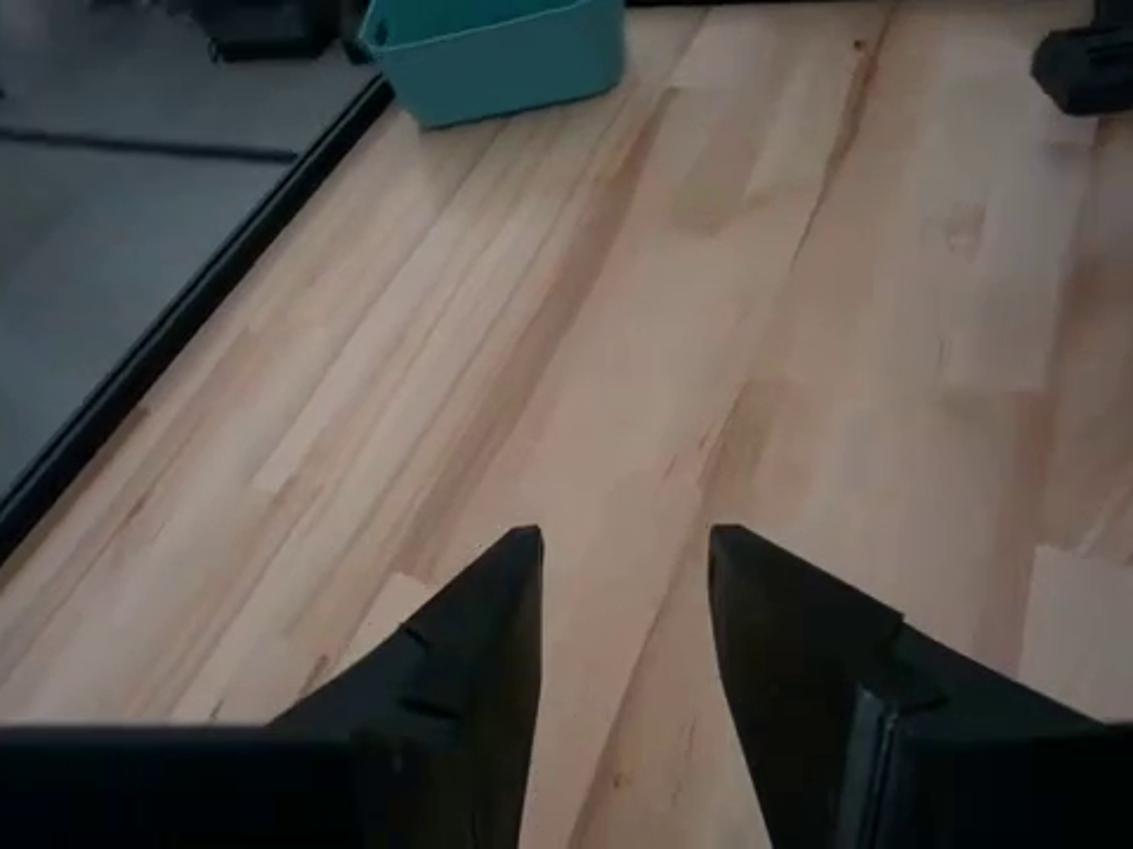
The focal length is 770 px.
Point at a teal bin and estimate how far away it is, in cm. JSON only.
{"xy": [477, 57], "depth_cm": 56.5}
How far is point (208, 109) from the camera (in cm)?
263.9
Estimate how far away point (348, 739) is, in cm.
3.6
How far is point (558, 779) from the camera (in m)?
0.31
